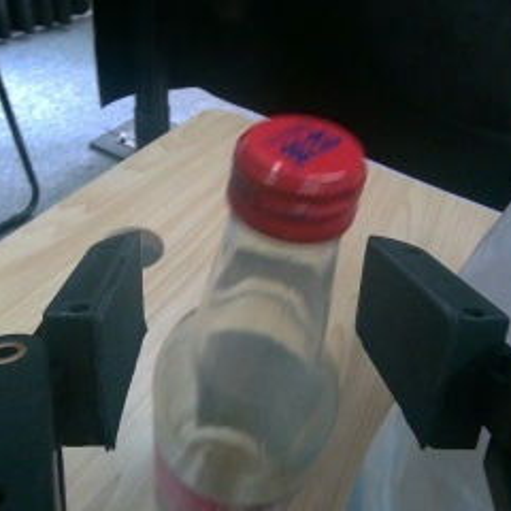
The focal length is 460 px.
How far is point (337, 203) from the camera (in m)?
0.090
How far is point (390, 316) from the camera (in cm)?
9.3
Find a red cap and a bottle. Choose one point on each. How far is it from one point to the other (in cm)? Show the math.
Red cap: at (299, 171), depth ≈ 8.7 cm
Bottle: at (245, 382), depth ≈ 12.4 cm
Difference across the image ≈ 5.0 cm
Depth difference = 12.4 − 8.7 = 3.7 cm
Total distance = √(difference across the image² + depth difference²) = √(5.0² + 3.7²) = 6.2 cm
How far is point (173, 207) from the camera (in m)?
0.406
